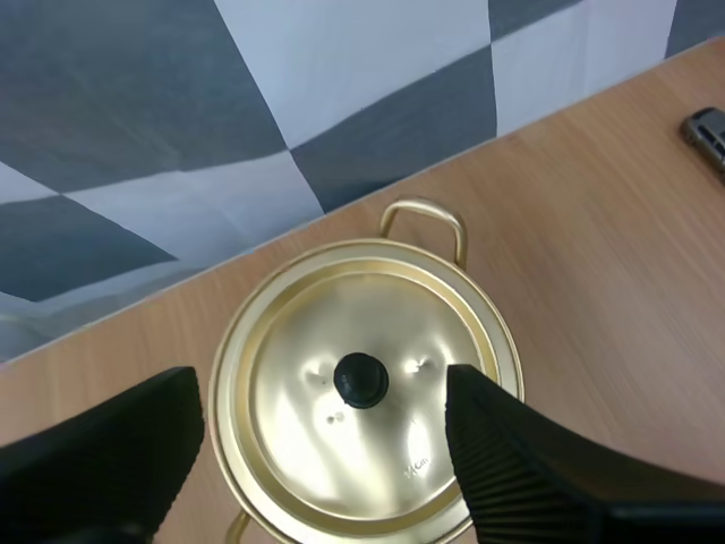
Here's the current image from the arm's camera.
<question>How far from the camera would you say the point at (543, 28) is, in cm?</question>
<answer>30.7 centimetres.</answer>
<question>Out of the point at (466, 483) and the point at (198, 56), which is closer in?</question>
<answer>The point at (466, 483).</answer>
<question>Find the depth of the point at (161, 143). Measure in cm.</question>
<answer>27.0 centimetres.</answer>
